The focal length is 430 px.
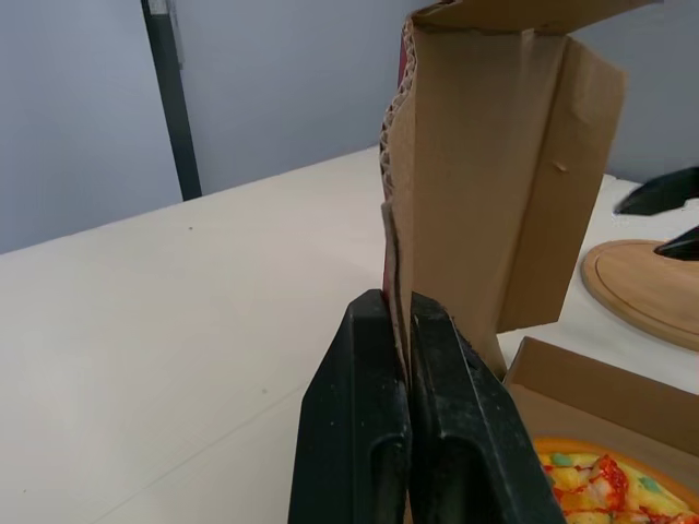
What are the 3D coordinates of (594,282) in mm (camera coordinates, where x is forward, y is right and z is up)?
(463, 266, -23)

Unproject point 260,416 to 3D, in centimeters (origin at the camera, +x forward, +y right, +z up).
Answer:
(33.0, -6.7, -11.9)

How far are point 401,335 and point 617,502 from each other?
0.822ft

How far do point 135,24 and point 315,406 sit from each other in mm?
886

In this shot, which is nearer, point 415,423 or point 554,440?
point 415,423

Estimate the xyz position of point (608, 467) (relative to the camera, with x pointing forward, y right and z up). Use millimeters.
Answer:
(253, 155, -123)

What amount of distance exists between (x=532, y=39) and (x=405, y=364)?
18.0cm

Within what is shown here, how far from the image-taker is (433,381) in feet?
0.208

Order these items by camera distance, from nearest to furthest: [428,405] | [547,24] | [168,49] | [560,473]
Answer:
[428,405]
[547,24]
[560,473]
[168,49]

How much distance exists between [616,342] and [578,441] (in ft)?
0.529

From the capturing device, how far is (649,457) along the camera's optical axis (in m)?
0.291

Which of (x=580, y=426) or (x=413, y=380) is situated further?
(x=580, y=426)

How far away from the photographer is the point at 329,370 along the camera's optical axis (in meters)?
0.068

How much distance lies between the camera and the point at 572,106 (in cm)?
23.7

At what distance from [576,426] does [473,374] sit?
30.1cm

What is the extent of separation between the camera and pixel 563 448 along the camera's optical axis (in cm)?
27.2

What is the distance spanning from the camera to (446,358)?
6.7cm

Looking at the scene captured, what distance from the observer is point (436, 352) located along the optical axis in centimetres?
6.8

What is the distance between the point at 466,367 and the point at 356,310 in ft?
0.068

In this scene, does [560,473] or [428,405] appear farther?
[560,473]

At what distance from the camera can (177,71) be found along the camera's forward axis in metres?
0.810

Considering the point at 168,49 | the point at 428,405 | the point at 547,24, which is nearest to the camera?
the point at 428,405

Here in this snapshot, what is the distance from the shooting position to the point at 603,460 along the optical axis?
0.259 m
